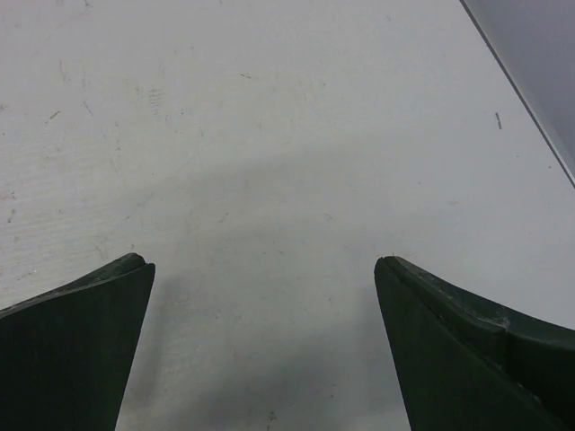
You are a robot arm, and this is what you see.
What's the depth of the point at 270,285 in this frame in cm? 18.8
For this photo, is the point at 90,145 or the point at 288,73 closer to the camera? point at 90,145
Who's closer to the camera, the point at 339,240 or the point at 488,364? point at 488,364
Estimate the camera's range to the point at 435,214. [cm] 22.4
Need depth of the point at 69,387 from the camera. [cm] 8.8
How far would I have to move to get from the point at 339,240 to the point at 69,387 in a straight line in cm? 14.3
